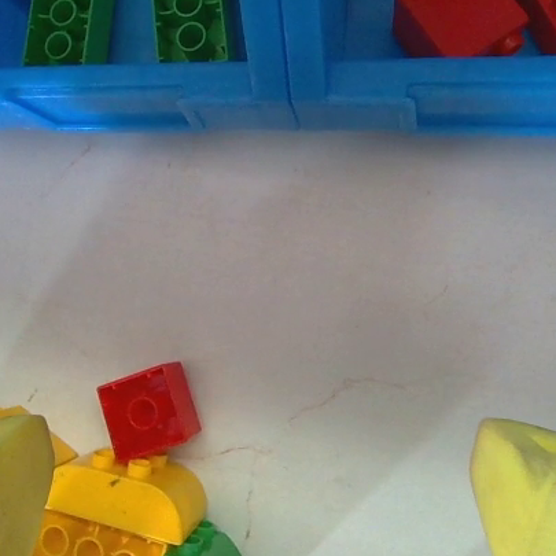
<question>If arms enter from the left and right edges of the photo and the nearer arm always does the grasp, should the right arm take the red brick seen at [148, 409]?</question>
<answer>no</answer>
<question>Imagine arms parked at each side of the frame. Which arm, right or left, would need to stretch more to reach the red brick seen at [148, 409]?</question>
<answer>right</answer>
